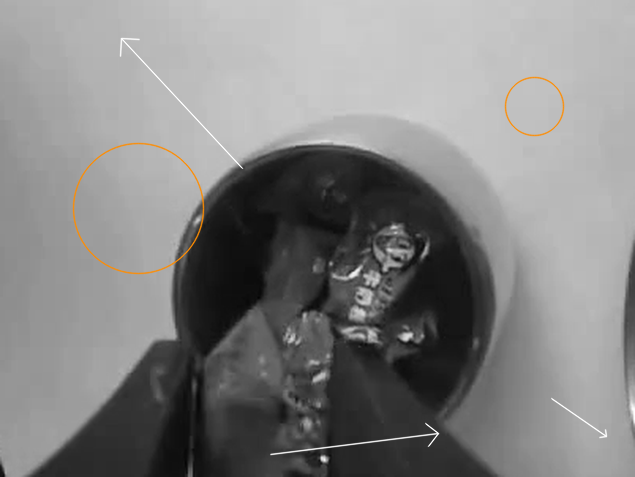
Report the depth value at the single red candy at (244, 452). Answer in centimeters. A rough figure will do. 11
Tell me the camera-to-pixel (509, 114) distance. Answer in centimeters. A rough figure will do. 22
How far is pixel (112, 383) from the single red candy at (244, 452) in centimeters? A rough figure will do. 17
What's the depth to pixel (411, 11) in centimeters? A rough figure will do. 22
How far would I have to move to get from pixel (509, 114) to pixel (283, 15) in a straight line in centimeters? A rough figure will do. 7
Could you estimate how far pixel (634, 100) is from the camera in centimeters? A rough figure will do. 21
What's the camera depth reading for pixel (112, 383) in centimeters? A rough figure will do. 27
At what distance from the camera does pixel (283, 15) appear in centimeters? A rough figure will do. 23
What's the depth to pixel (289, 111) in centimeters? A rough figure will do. 24
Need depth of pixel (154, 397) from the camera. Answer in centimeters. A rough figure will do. 10
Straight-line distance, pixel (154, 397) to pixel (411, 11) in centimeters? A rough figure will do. 16
